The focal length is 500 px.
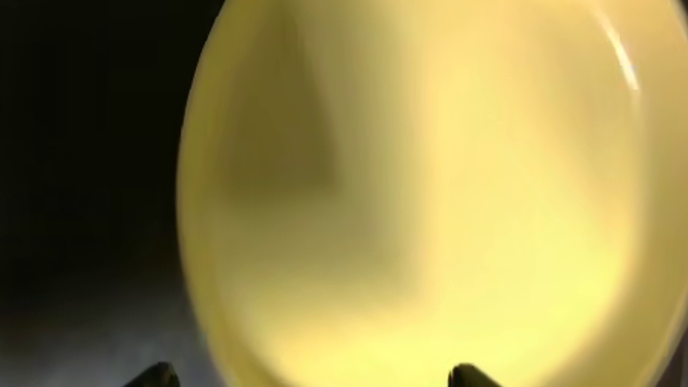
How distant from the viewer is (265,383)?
13.0 centimetres

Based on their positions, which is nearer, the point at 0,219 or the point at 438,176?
the point at 0,219

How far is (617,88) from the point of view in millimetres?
189

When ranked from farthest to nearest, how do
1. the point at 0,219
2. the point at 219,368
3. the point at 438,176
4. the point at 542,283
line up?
the point at 542,283 → the point at 438,176 → the point at 219,368 → the point at 0,219

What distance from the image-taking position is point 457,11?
6.26 inches

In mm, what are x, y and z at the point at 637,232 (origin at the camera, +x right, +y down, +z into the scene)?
(111, 15, 195)

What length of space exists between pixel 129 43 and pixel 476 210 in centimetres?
11.4

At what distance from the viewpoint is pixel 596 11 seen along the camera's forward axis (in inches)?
7.18

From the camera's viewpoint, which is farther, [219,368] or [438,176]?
[438,176]

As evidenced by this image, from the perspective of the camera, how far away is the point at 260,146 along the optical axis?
133mm

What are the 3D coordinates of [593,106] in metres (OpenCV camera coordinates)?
(0.089, -0.031, 0.186)

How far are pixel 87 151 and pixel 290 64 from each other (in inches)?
2.25

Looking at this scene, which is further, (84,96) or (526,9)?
(526,9)

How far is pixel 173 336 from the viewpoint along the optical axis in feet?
0.410

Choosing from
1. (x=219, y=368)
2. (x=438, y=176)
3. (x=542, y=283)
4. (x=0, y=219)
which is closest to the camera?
(x=0, y=219)

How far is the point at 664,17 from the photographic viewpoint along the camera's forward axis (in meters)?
0.179

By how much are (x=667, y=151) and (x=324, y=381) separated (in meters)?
0.152

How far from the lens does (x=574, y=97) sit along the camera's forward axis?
18.2 cm

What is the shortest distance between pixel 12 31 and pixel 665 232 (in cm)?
21.8

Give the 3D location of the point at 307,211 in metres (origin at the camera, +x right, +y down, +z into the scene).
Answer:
(-0.011, 0.005, 0.140)

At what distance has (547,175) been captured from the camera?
17.8 cm

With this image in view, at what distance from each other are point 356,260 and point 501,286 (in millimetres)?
57

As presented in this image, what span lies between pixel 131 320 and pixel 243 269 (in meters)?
0.031
